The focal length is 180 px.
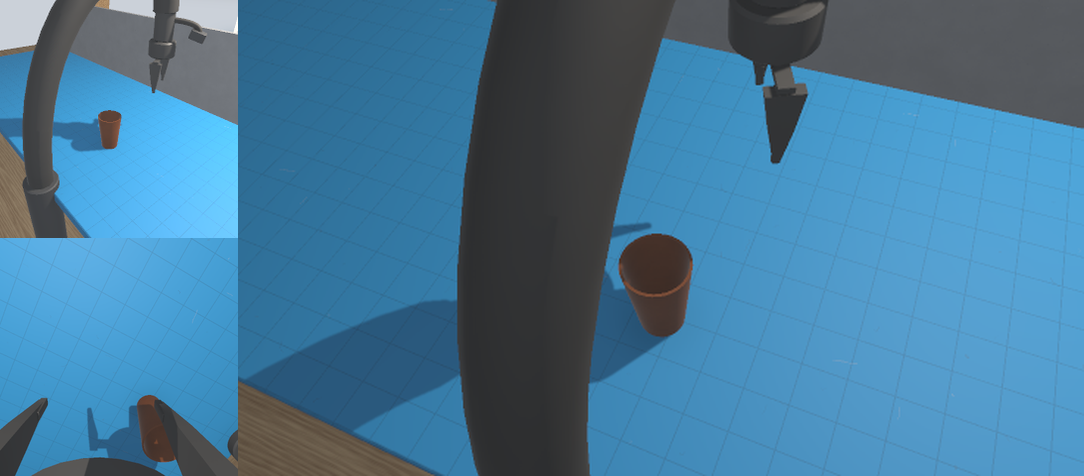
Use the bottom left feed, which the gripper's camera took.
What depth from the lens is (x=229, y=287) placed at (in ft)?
1.071

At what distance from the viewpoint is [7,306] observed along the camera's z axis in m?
0.302

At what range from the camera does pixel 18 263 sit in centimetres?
28.6

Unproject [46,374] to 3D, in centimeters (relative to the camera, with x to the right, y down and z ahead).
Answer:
(-14.5, 3.5, 34.2)

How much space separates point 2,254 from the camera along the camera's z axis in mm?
280

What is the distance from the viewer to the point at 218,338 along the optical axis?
1.149 ft

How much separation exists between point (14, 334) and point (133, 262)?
24.9 cm

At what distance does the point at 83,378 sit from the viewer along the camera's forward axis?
350 mm

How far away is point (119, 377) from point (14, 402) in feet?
0.734

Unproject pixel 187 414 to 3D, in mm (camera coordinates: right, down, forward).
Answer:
(145, 123, 391)

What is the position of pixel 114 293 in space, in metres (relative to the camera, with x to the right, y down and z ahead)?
(-0.009, -0.111, 0.313)

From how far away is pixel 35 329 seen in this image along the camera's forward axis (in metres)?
0.317

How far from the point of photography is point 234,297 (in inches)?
13.07

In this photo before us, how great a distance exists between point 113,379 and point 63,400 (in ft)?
0.373

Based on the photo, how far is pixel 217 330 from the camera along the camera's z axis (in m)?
0.346

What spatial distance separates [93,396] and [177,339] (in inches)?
7.82
